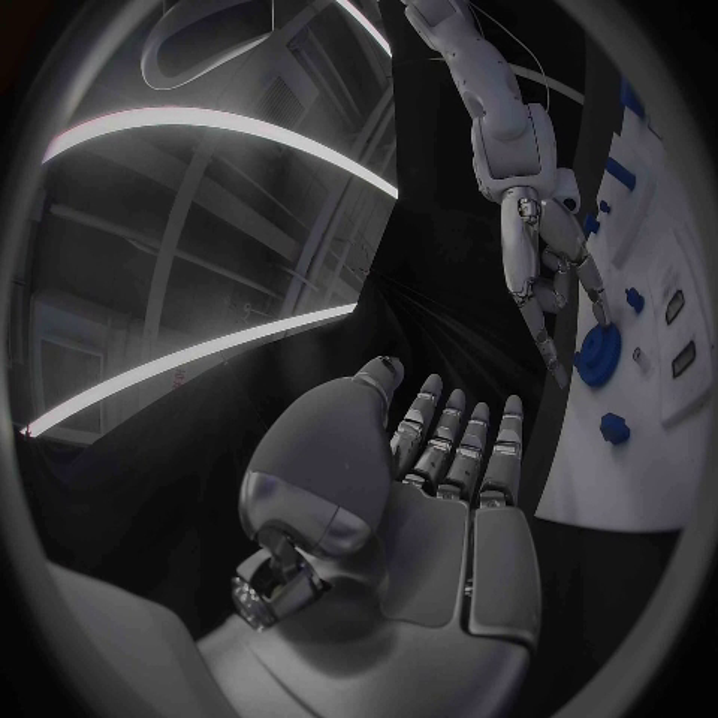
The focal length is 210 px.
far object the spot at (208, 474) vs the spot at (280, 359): the spot at (280, 359)
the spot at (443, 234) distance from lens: 109.5 centimeters
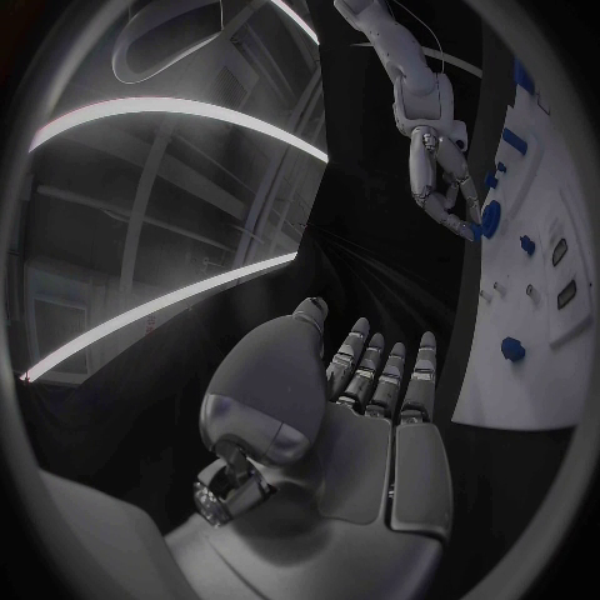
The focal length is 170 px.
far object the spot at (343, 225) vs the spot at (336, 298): the spot at (343, 225)
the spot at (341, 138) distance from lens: 110.1 centimeters
